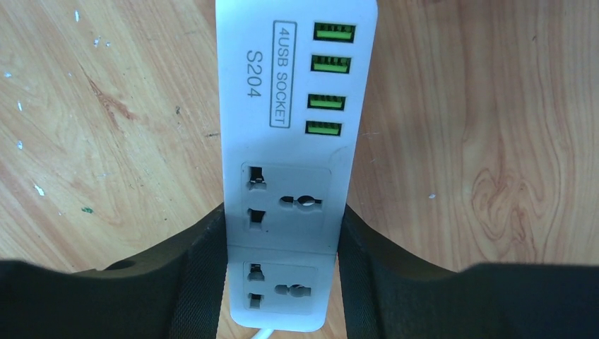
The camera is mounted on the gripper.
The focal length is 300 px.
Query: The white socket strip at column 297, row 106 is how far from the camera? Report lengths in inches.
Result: ~3.8 in
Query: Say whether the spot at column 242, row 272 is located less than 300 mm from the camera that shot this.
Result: Yes
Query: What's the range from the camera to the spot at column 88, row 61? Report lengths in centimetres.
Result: ~12.9 cm
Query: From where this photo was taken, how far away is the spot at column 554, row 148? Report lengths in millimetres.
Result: ~138 mm
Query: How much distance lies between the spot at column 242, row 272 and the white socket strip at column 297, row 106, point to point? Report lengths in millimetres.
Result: ~75 mm
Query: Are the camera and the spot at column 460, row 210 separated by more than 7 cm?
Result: Yes
